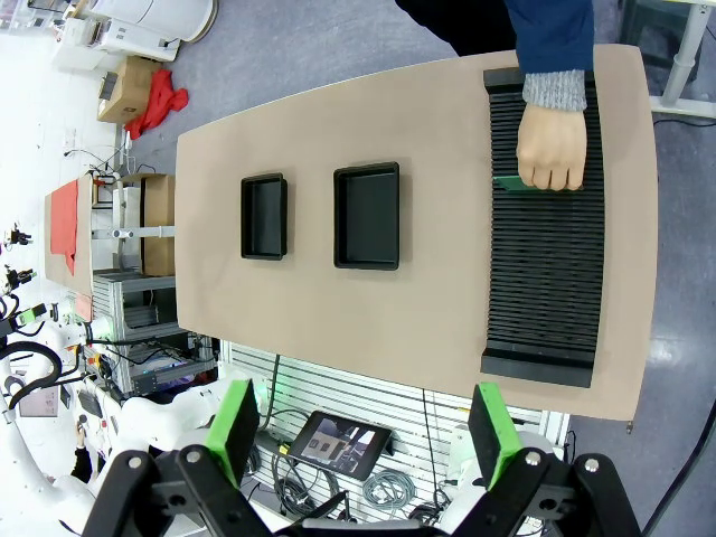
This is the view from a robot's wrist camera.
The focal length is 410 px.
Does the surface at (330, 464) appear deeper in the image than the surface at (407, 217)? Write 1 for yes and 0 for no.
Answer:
1
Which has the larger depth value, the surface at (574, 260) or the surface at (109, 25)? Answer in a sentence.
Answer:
Out of the surface at (574, 260) and the surface at (109, 25), the one further from the camera is the surface at (109, 25).
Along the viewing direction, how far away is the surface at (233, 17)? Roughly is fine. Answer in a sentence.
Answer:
The distance from the camera to the surface at (233, 17) is 220cm.
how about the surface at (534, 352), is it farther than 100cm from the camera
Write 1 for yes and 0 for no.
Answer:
0
